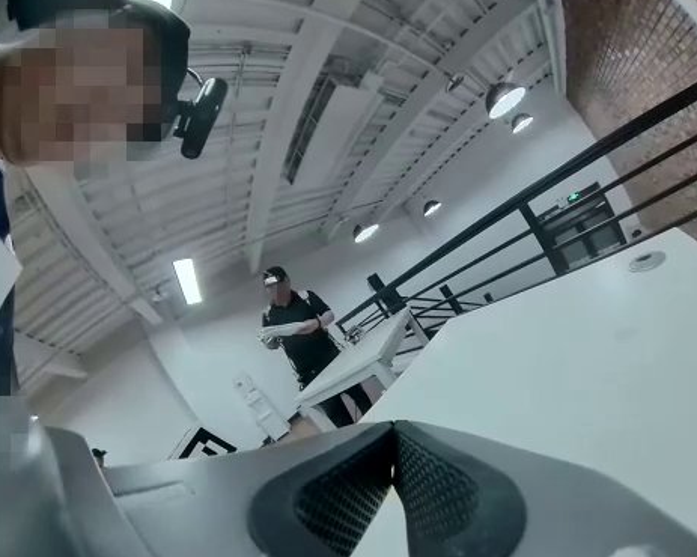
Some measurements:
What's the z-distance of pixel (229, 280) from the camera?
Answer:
4.084 m from the camera.
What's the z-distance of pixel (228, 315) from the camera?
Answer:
3.872 m from the camera.
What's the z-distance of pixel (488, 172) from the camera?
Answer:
4.573 m from the camera.
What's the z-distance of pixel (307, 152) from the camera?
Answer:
2.413 m from the camera.
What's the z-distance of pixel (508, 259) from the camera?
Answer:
4.469 m from the camera.
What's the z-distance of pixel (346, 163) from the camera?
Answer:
3.550 m from the camera.
